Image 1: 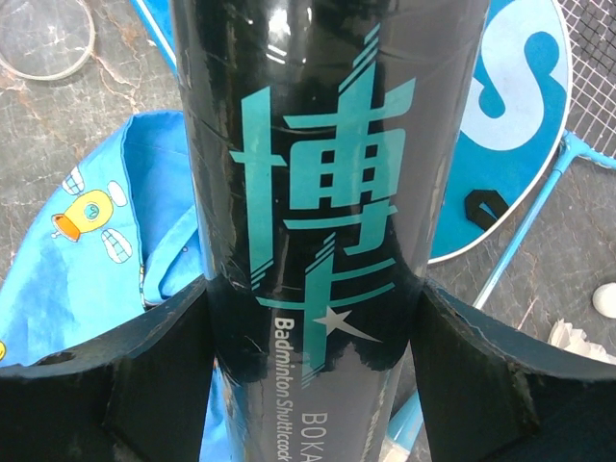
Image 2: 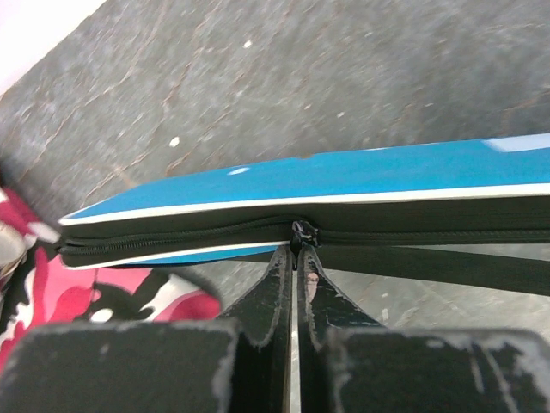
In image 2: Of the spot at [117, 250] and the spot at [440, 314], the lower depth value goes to the spot at [117, 250].
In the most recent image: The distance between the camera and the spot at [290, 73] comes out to 29cm.
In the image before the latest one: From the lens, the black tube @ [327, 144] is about 7cm away.
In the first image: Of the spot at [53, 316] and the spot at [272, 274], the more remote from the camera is the spot at [53, 316].
